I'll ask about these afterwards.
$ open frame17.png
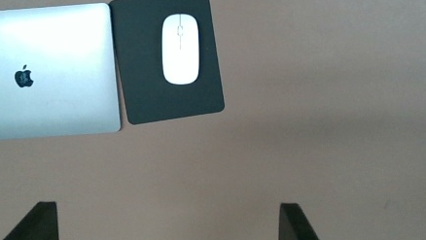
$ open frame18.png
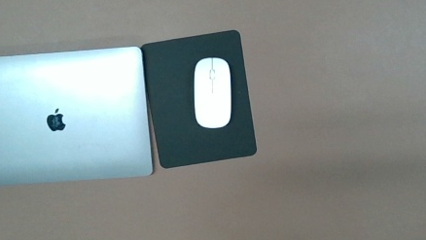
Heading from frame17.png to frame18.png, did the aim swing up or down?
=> Up
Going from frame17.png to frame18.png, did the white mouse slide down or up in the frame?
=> Down
